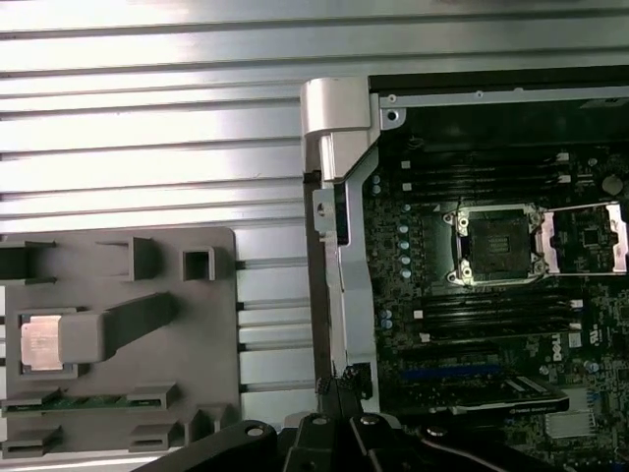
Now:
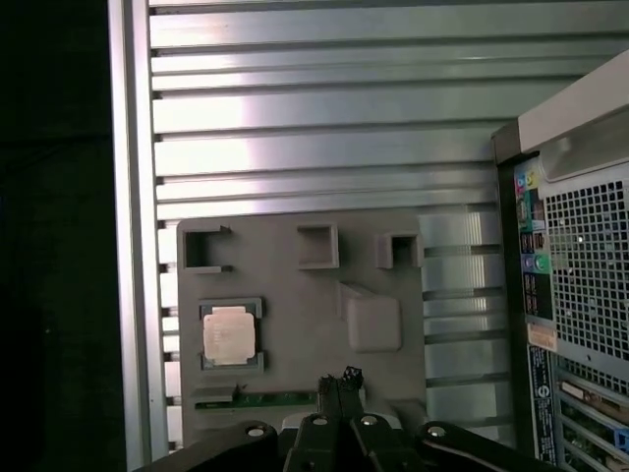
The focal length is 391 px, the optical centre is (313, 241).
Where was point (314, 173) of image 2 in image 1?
[140, 190]
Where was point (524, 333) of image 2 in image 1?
[327, 343]
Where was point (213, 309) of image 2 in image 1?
[31, 318]
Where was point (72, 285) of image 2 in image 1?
hidden
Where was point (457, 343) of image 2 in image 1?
[272, 353]
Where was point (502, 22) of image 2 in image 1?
[323, 48]
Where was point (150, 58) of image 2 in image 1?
out of view
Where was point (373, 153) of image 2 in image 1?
[195, 172]
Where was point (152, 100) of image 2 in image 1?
out of view
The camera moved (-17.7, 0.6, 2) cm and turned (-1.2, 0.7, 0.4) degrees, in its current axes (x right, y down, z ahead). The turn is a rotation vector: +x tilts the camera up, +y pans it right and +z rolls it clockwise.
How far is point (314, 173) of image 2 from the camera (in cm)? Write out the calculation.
In image 1: (140, 190)
Lens distortion: small
With the camera's turn undone = (140, 190) rotated by (1.2, -0.7, -0.4) degrees = (133, 183)
Shift in x = 133 - 314 = -181 px
Pixels from centre = 133 - 313 = -180 px
Depth = (focal length × move right - pixels from centre × move ahead) / shift = (391 × (-17.7) - (-180) × 2) / (-181) = (-6920.7 - (-360)) / (-181) = -6560.7 / (-181) = 36.2 cm
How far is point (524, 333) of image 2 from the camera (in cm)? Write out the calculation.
In image 1: (327, 343)
Lens distortion: small
With the camera's turn undone = (327, 343) rotated by (1.2, -0.7, -0.4) degrees = (323, 334)
Shift in x = 323 - 524 = -201 px
Pixels from centre = 323 - 313 = 10 px
Depth = (focal length × move right - pixels from centre × move ahead) / shift = (391 × (-17.7) - 10 × 2) / (-201) = (-6920.7 - 20) / (-201) = -6940.7 / (-201) = 34.5 cm
